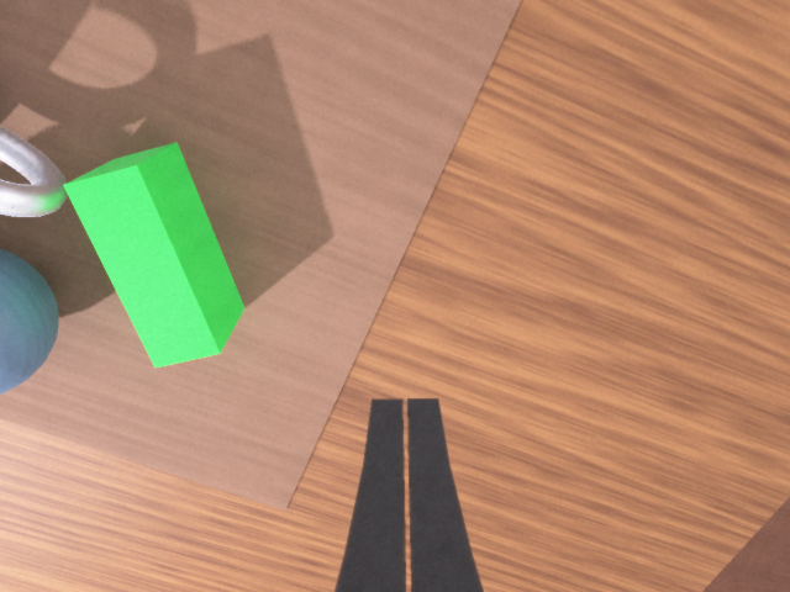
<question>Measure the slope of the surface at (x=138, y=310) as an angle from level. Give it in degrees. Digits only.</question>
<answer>0</answer>
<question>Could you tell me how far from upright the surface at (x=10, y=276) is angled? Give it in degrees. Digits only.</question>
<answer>2</answer>
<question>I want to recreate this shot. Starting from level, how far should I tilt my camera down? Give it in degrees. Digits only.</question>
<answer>64</answer>
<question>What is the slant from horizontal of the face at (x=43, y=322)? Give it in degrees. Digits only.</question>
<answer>89</answer>
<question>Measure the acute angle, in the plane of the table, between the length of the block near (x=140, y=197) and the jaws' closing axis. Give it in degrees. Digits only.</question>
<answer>77</answer>
